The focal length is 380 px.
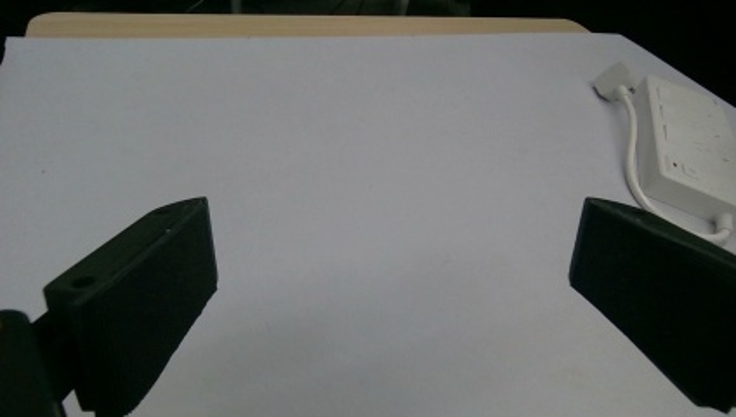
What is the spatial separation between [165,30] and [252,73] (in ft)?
0.467

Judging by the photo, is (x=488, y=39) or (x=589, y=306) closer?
(x=589, y=306)

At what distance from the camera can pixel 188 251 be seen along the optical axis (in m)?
0.077

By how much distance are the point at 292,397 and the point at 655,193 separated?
0.342m

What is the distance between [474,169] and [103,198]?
26.3 centimetres

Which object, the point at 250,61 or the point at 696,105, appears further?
the point at 696,105

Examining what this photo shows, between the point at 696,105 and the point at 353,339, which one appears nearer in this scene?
the point at 353,339

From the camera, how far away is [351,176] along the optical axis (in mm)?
276

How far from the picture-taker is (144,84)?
0.298m

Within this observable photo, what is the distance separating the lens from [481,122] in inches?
14.13

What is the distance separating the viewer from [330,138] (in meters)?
0.300

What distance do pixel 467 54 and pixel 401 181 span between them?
251mm

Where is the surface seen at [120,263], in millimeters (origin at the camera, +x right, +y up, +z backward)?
(-41, -9, -62)

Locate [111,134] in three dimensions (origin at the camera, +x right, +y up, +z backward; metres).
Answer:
(-0.175, 0.050, -0.257)

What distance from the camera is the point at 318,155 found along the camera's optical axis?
28.4 centimetres

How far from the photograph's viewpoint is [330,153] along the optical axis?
288mm

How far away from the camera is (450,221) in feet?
0.875
